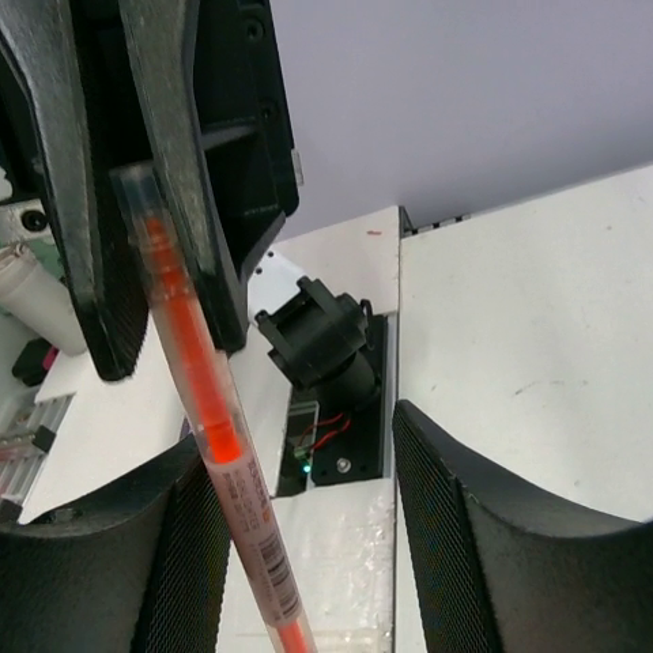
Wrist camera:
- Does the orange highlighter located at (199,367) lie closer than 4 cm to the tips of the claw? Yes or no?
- No.
